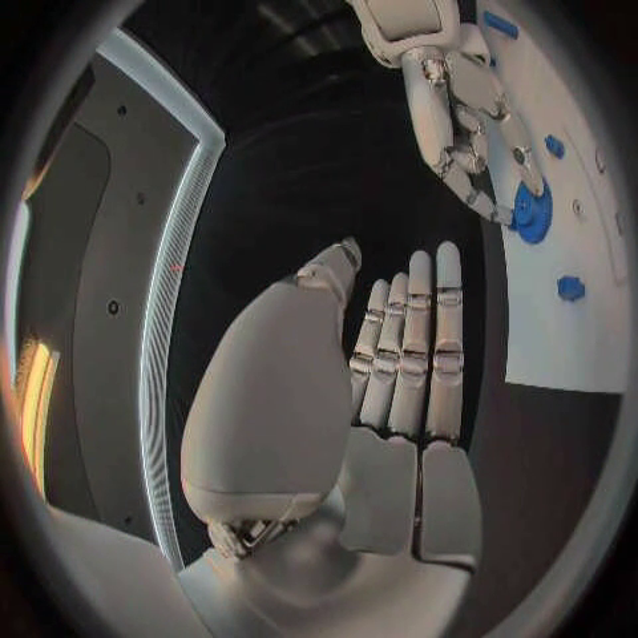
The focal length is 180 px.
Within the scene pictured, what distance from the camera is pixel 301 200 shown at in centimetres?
71.1

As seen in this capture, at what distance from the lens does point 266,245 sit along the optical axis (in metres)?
0.74

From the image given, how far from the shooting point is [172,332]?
988 millimetres

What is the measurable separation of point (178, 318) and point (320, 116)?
1302mm

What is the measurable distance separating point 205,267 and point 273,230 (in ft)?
1.61

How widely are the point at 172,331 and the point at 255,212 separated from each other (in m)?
0.88

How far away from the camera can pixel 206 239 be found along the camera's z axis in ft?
3.08

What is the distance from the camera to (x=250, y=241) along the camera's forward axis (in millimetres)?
786

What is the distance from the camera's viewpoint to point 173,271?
3.215ft

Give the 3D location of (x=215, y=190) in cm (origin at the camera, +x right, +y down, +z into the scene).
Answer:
(-71.8, -69.8, 99.3)

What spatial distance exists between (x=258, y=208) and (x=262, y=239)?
0.17 m

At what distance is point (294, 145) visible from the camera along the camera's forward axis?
781 millimetres

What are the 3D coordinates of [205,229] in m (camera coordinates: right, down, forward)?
(-0.743, -0.459, 0.967)

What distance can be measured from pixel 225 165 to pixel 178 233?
50.6 centimetres

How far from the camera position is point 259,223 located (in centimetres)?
77.9

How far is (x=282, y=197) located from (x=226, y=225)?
0.37 m

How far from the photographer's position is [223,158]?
40.83 inches

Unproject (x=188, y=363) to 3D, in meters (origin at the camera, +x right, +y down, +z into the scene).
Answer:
(-0.782, 0.210, 0.881)
